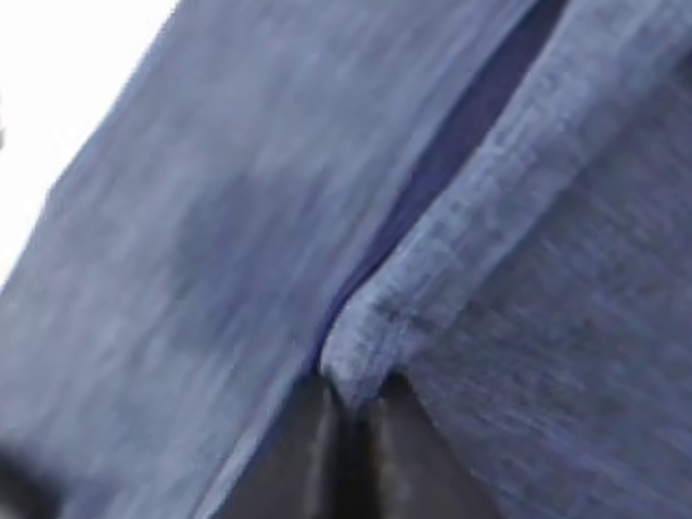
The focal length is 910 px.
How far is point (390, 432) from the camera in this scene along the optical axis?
0.101 meters

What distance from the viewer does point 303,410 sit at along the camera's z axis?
107 millimetres

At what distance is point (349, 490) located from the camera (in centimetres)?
10.0

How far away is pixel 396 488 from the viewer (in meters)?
0.090

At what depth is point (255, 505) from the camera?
8.7cm

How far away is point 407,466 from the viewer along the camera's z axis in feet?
0.307

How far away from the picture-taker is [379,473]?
9.4 centimetres
